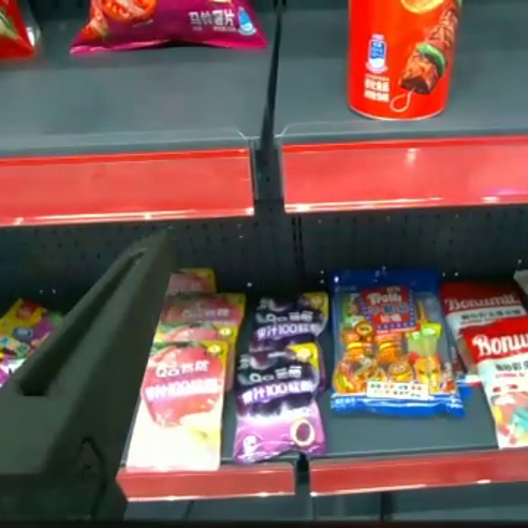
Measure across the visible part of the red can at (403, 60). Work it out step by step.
True size ~ 6.2 cm
Edge pixels: (348, 60), (452, 60)
Size in pixels = 452 - 348 = 104 px
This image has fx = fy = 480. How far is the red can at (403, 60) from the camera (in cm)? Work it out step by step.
Depth = focal length * true size / size in pixels = 480 * 6.2 / 104 = 28.6 cm
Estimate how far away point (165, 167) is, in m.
0.280
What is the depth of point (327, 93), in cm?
33.0
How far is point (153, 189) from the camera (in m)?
0.284
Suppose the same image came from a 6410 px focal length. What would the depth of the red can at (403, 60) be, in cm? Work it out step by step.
Depth = focal length * true size / size in pixels = 6410 * 6.2 / 104 = 382.1 cm
